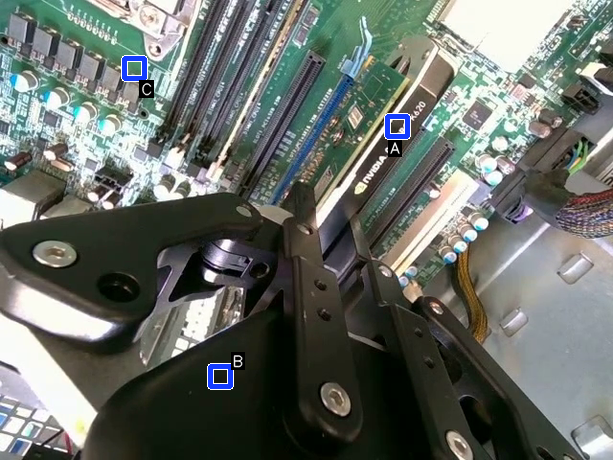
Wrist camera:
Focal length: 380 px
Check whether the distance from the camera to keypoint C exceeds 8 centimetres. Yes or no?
Yes
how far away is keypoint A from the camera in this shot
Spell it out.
Thirteen centimetres
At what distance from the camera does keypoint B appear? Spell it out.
Six centimetres
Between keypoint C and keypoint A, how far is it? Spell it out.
Thirteen centimetres
